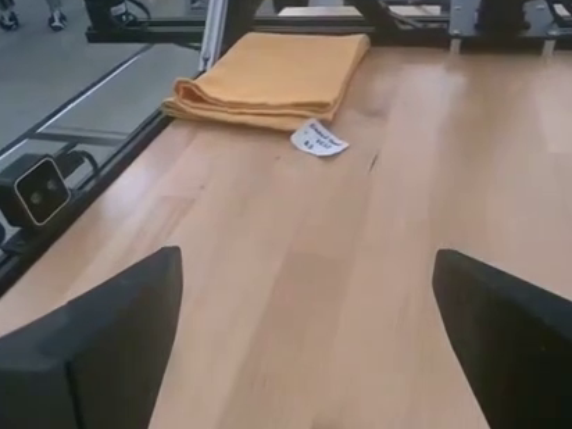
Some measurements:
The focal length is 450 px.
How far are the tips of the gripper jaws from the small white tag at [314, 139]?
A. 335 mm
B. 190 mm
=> A. 335 mm
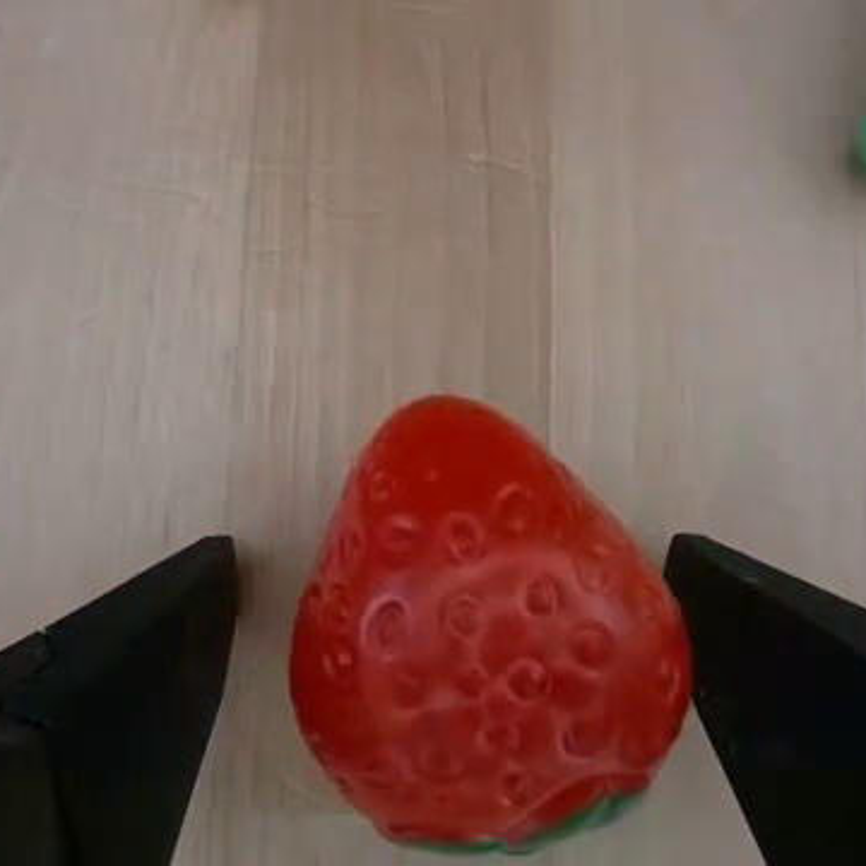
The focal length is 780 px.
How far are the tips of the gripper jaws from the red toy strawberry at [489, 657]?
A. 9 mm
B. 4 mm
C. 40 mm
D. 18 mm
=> C. 40 mm
